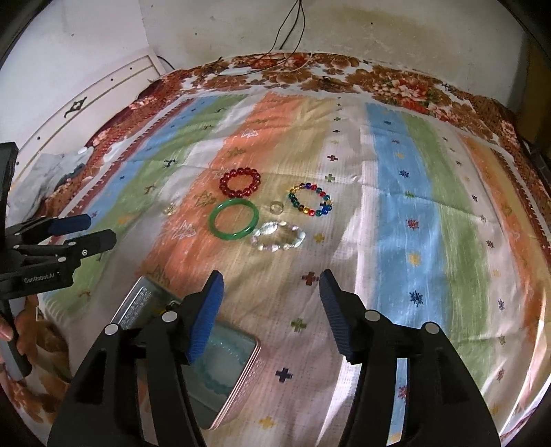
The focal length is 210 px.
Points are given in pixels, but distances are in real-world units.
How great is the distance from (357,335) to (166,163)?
47.4cm

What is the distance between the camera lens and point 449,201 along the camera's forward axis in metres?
0.291

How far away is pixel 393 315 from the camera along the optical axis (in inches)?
7.87

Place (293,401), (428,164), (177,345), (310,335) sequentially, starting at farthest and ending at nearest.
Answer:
(428,164) > (310,335) > (293,401) > (177,345)

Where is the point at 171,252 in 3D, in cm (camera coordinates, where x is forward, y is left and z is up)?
(27.3, 14.6, -3.9)

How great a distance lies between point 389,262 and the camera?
243 millimetres

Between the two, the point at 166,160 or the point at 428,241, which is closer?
the point at 428,241

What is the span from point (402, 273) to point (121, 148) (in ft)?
2.535

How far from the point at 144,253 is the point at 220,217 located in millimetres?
132

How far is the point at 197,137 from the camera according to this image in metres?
0.466

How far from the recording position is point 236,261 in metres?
0.262

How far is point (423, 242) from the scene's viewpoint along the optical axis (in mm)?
253

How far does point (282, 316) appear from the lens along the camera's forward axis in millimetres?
216

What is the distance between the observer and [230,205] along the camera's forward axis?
1.061ft

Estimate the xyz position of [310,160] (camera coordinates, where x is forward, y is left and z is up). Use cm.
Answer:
(36.6, -6.4, 11.6)

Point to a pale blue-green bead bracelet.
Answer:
[220,368]

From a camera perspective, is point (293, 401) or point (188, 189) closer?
point (293, 401)

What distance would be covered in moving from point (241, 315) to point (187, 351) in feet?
0.547
